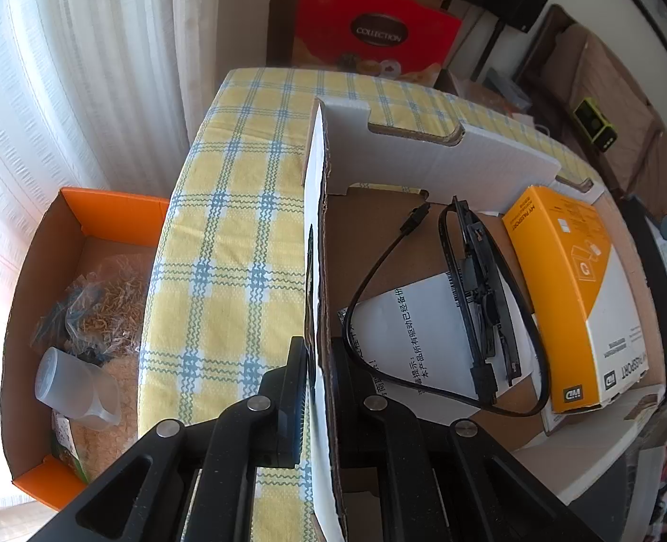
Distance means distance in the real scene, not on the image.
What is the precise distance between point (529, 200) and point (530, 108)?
94.9cm

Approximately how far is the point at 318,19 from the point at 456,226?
51.0cm

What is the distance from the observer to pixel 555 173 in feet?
0.503

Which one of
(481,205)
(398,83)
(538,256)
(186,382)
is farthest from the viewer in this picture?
(398,83)

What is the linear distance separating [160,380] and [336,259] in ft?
0.349

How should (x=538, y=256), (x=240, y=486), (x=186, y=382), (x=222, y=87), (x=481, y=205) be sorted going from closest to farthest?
(x=240, y=486)
(x=186, y=382)
(x=538, y=256)
(x=481, y=205)
(x=222, y=87)

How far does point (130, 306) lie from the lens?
235 millimetres

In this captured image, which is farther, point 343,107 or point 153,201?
point 153,201

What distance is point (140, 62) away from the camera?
0.190 m

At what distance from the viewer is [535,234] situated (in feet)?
0.517

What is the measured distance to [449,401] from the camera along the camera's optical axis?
123mm

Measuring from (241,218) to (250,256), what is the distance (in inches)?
0.98

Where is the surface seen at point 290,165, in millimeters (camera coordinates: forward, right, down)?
(180, -27, -69)

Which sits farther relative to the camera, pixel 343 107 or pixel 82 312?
pixel 82 312

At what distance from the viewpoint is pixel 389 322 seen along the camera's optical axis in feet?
0.440

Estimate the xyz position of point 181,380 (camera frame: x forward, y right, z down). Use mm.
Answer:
(116, -69, 51)

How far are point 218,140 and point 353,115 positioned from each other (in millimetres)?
109

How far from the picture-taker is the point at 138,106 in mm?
234

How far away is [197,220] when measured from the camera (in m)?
0.152

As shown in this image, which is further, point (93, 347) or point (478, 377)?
point (93, 347)

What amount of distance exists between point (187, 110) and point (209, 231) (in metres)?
0.225

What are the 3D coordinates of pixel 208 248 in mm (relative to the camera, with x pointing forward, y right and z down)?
(146, -66, -12)

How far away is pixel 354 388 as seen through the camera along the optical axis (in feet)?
0.272
